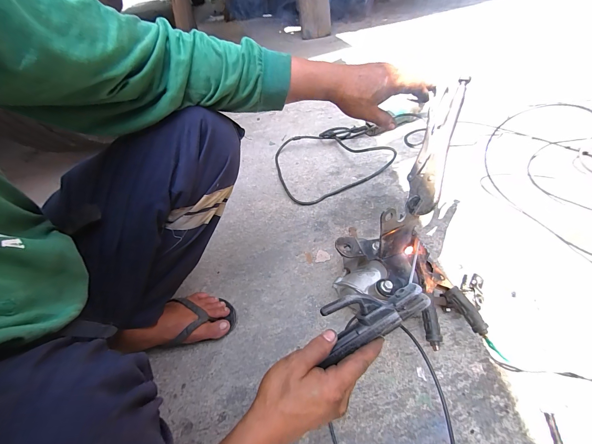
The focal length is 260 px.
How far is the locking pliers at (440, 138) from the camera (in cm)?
42.9
